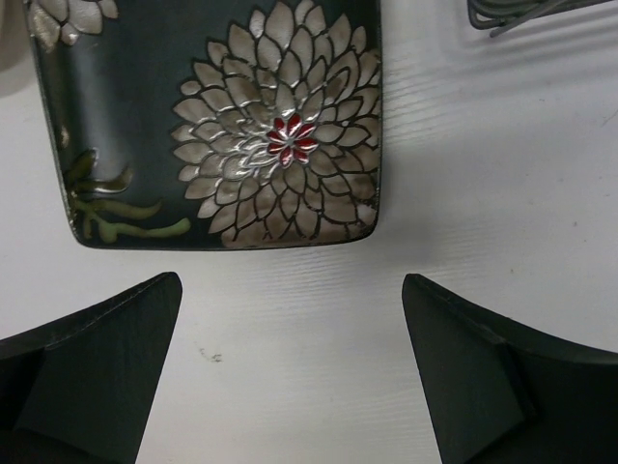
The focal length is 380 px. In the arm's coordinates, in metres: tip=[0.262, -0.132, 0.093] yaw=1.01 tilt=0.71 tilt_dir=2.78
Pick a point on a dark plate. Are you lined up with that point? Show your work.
Dark plate: pixel (215, 125)
Spot straight below the gripper: (312, 249)
Offset right in the image ≈ -0.060 m
Offset up in the image ≈ 0.067 m
Image right, in the arm's axes = (cos(yaw), sin(yaw)) = (cos(1.01), sin(1.01)) = (0.532, 0.847)
Image up, in the arm's axes = (-sin(yaw), cos(yaw)) = (-0.847, 0.532)
Move = offset right × image right + offset up × image up = -0.060 × (0.532, 0.847) + 0.067 × (-0.847, 0.532) = (-0.089, -0.015) m
Target = tip + move = (0.262, -0.132) + (-0.089, -0.015) = (0.173, -0.147) m
Distance to move = √((-0.089)² + (-0.015)²) = 0.090 m
Lined up (within 0.02 m)? 0.090 ≥ 0.02, so no
